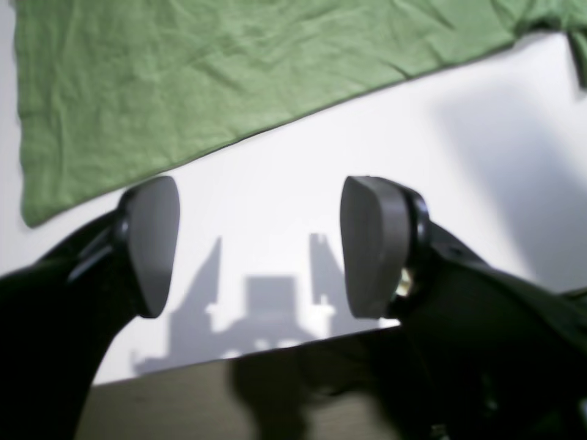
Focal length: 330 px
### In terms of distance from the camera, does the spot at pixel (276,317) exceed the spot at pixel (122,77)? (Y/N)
N.

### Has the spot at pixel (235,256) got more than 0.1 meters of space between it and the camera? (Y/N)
Y.

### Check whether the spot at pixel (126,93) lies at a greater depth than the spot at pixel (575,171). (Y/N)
Y.

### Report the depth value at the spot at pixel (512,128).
It's about 0.206 meters away.

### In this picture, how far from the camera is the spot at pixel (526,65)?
It's roughly 0.212 meters from the lens.

